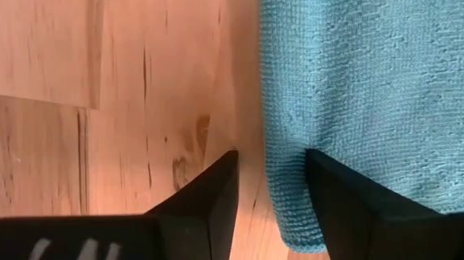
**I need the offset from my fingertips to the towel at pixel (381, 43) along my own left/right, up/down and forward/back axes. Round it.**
right by 4 cm / up by 5 cm / forward by 1 cm

